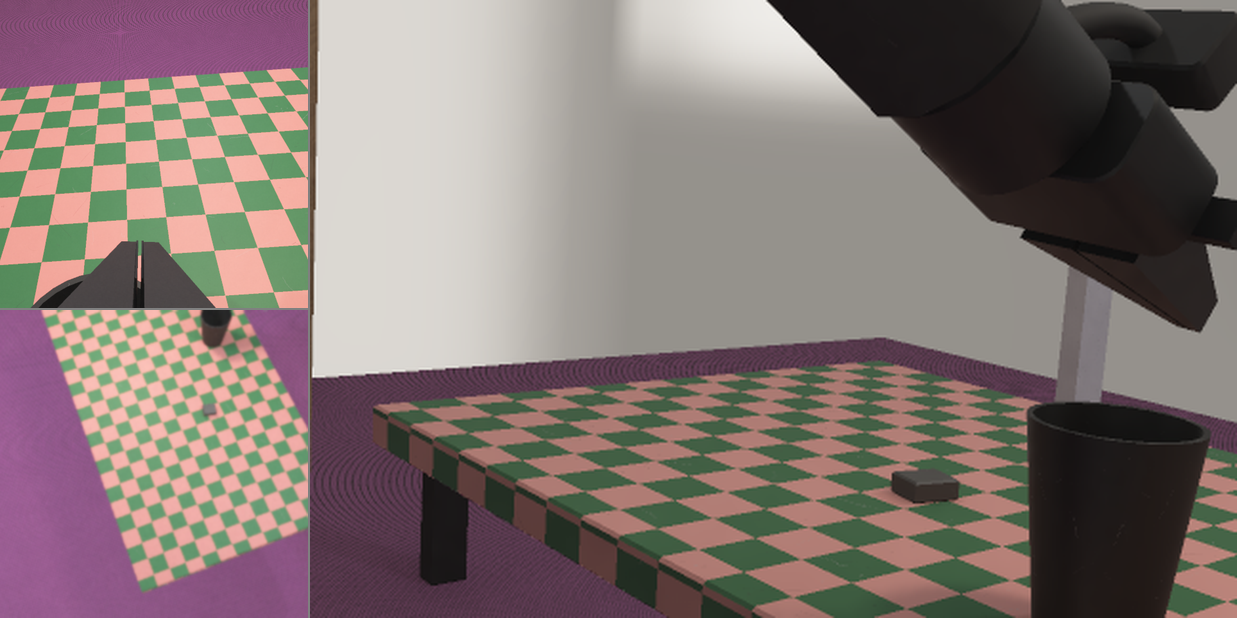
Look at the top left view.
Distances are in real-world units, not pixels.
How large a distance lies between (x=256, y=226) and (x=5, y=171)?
28.1 cm

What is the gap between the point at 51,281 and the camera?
25.1 cm

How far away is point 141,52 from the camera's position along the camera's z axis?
8.414ft

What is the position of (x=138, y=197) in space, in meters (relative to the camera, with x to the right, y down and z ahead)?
(-0.016, 0.045, 0.315)

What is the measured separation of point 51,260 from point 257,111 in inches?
12.52

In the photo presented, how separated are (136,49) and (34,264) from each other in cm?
255.8

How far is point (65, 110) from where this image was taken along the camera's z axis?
0.43 meters

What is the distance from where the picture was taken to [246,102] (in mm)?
435

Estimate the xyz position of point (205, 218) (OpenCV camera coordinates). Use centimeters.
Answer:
(4.9, 6.3, 29.5)

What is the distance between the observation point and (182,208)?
304 millimetres

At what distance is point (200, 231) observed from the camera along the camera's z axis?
28.5 cm

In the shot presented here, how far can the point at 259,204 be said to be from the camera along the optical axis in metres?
0.31

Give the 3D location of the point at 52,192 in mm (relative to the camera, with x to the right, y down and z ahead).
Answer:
(-110, 42, 320)

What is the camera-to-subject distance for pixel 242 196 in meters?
0.31

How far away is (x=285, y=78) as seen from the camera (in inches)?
18.83

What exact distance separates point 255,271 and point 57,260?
172 millimetres

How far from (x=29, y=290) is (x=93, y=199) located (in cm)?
10.3
